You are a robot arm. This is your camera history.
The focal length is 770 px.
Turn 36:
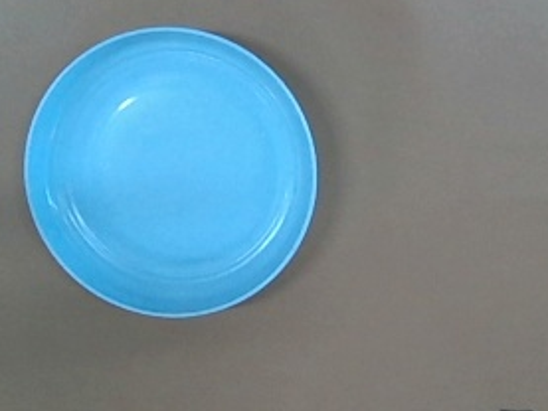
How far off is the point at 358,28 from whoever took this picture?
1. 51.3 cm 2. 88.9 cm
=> 1. 51.3 cm
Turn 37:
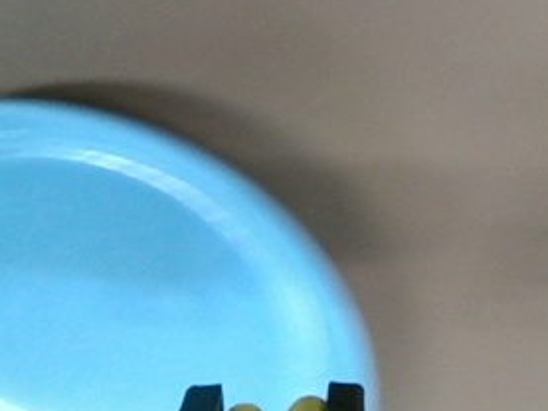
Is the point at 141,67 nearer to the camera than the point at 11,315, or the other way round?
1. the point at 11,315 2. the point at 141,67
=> 2. the point at 141,67
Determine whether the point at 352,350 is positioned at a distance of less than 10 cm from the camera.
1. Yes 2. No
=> 2. No
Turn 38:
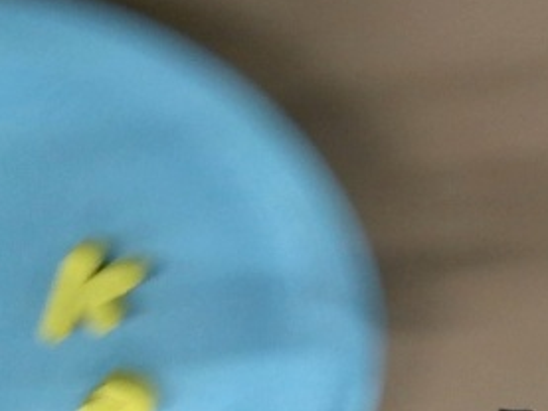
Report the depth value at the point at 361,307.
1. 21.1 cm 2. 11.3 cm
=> 1. 21.1 cm
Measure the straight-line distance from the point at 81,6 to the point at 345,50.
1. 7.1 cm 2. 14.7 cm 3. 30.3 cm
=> 1. 7.1 cm
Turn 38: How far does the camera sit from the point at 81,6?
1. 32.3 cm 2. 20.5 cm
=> 2. 20.5 cm
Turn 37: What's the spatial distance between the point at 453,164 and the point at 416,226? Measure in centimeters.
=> 2.4 cm
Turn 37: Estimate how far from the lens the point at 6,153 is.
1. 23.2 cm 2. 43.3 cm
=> 1. 23.2 cm
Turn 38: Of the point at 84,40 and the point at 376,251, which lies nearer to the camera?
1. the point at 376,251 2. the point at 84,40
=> 2. the point at 84,40
